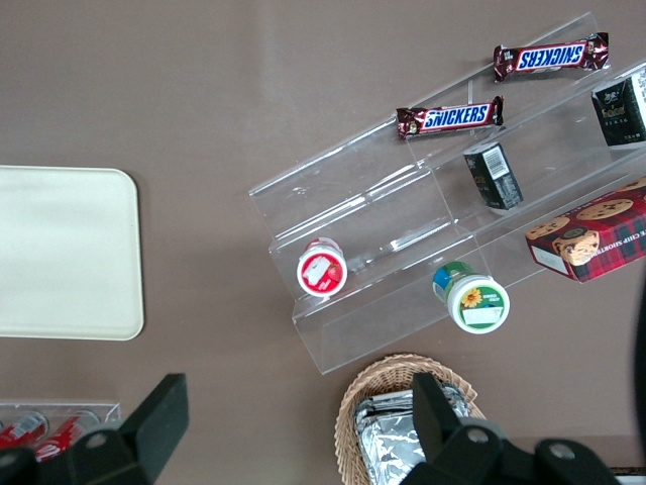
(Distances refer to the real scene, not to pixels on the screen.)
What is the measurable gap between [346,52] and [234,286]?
363 mm

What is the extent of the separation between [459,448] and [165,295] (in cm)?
57.4

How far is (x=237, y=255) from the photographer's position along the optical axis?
0.584 meters

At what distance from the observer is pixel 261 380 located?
2.035 ft

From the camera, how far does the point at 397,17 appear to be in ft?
1.724

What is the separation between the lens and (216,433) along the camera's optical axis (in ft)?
2.090

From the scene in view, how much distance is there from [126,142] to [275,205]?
222 millimetres

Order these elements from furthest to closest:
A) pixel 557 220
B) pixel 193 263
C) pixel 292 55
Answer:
pixel 193 263, pixel 292 55, pixel 557 220

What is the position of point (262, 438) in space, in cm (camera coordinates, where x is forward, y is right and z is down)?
(63.7, -10.5, 31.4)

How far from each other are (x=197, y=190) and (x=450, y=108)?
0.359m

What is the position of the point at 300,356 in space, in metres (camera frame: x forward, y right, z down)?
(0.614, -0.044, 0.179)

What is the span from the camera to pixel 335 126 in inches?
21.60

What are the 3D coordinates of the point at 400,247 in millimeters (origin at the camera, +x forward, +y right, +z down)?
(580, 103, 11)

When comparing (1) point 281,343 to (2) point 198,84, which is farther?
(1) point 281,343

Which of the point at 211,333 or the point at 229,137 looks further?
the point at 211,333

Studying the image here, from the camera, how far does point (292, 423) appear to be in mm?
632

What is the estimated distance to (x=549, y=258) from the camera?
1.249 feet

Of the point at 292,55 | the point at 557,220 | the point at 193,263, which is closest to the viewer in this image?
the point at 557,220

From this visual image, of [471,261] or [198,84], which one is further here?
[198,84]

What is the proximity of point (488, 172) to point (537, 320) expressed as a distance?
0.291 meters

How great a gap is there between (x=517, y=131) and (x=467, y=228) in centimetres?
14.4

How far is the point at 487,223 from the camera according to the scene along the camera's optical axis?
0.540m

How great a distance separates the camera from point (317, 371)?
616mm
